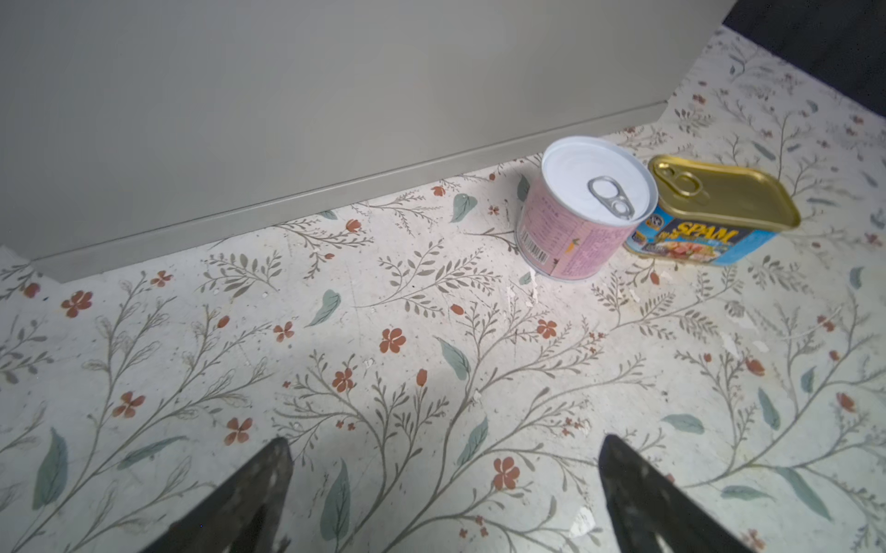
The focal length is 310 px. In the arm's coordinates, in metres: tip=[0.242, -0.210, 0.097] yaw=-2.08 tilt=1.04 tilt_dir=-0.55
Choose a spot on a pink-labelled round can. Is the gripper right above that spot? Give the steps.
Pink-labelled round can: at (592, 197)
Where the gripper would land: (428, 471)
Error right in the picture ≈ 0.095 m
Error up in the picture ≈ 0.135 m
Picture right, in the arm's axes = (cos(yaw), sin(yaw)) = (cos(-2.08), sin(-2.08)) = (-0.487, -0.873)
Picture up, in the arm's axes = (-sin(yaw), cos(yaw)) = (0.873, -0.487)
Move = error right × picture right + error up × picture up = 0.095 × (-0.487, -0.873) + 0.135 × (0.873, -0.487) = (0.072, -0.149) m
Target = tip + move = (0.242, -0.210) + (0.072, -0.149) = (0.314, -0.359) m
Length of the move = √(0.072² + (-0.149)²) = 0.165 m
Lined up (within 0.02 m)? 0.165 ≥ 0.02, so no
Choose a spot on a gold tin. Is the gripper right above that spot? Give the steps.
Gold tin: at (724, 208)
Where the gripper would land: (428, 471)
Error right in the picture ≈ 0.200 m
Error up in the picture ≈ 0.145 m
Picture right, in the arm's axes = (cos(yaw), sin(yaw)) = (cos(-2.08), sin(-2.08)) = (-0.487, -0.873)
Picture up, in the arm's axes = (-sin(yaw), cos(yaw)) = (0.873, -0.487)
Move = error right × picture right + error up × picture up = 0.200 × (-0.487, -0.873) + 0.145 × (0.873, -0.487) = (0.029, -0.245) m
Target = tip + move = (0.242, -0.210) + (0.029, -0.245) = (0.271, -0.455) m
Length of the move = √(0.029² + (-0.245)²) = 0.247 m
Lined up (within 0.02 m)? 0.247 ≥ 0.02, so no
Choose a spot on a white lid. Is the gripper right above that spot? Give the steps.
White lid: at (579, 160)
Where the gripper would land: (428, 471)
Error right in the picture ≈ 0.095 m
Error up in the picture ≈ 0.166 m
Picture right, in the arm's axes = (cos(yaw), sin(yaw)) = (cos(-2.08), sin(-2.08)) = (-0.487, -0.873)
Picture up, in the arm's axes = (-sin(yaw), cos(yaw)) = (0.873, -0.487)
Move = error right × picture right + error up × picture up = 0.095 × (-0.487, -0.873) + 0.166 × (0.873, -0.487) = (0.099, -0.164) m
Target = tip + move = (0.242, -0.210) + (0.099, -0.164) = (0.341, -0.374) m
Length of the move = √(0.099² + (-0.164)²) = 0.192 m
Lined up (within 0.02 m)? 0.192 ≥ 0.02, so no
